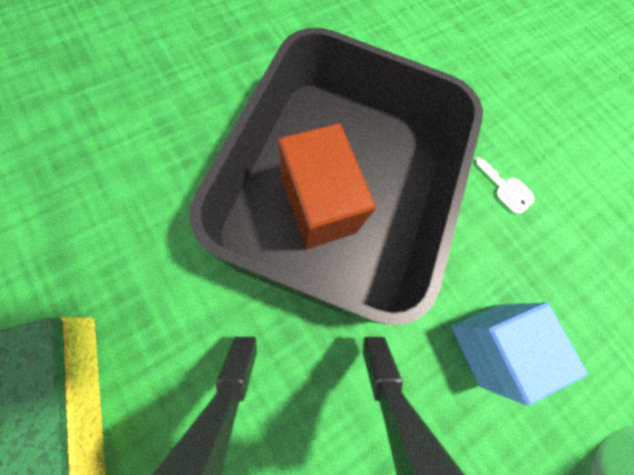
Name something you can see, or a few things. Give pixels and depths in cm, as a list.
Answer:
- tray (395, 154): 18.1 cm
- key (507, 189): 18.1 cm
- sponge (47, 401): 10.8 cm
- block (324, 185): 12.3 cm

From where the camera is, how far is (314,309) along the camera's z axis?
0.15 meters

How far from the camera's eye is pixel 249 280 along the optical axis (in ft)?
0.51

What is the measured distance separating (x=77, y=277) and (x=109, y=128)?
0.310 feet

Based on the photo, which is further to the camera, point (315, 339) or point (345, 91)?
point (345, 91)

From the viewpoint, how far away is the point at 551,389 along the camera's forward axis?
11.9 centimetres

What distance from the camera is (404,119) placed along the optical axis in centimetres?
18.9

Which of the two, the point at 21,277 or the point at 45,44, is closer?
the point at 21,277

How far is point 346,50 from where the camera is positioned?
0.16 m

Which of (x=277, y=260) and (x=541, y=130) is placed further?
(x=541, y=130)

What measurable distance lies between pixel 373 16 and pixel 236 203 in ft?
0.62

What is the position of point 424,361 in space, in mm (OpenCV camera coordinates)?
(59, 68, 150)

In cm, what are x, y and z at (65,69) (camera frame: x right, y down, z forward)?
(-16.8, -11.2, 18.1)

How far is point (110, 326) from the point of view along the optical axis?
14.2cm

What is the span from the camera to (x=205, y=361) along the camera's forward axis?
141 mm

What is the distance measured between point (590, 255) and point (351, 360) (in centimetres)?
16.9

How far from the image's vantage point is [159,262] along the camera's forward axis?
152 millimetres

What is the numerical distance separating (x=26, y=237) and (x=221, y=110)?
0.436 feet
